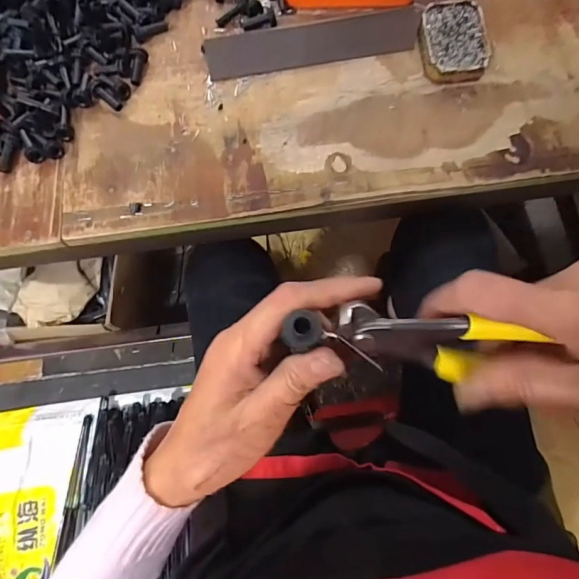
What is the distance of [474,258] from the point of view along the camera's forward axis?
0.431 m

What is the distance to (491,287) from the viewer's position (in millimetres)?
187

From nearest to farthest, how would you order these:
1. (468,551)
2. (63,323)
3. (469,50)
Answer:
(468,551), (469,50), (63,323)

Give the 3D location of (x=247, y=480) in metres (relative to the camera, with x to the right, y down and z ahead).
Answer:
(-0.043, 0.191, 0.417)

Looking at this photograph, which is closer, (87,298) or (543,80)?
(543,80)

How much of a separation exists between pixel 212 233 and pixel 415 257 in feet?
0.749

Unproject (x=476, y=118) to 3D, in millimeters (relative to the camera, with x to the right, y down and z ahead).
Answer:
(186, -170, 418)

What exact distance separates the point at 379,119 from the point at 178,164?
209 millimetres

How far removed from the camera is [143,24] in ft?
1.490

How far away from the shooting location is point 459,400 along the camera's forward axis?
0.203 meters

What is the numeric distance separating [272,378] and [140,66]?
1.302ft

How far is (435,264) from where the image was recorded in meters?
0.448

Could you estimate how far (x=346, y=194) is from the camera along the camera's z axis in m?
0.402

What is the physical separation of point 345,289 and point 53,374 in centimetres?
111.9

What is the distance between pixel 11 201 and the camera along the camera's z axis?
1.359 ft

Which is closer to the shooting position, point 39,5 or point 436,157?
point 436,157

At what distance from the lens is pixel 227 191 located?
40.9 centimetres

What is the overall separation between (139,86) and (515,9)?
16.25 inches

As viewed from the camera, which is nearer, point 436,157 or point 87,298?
point 436,157

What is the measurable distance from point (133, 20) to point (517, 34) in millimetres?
412

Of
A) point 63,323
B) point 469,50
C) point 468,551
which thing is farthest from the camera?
point 63,323

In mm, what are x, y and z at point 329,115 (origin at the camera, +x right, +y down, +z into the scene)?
(41, -178, 428)

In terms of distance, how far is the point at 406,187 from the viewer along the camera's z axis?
1.296ft
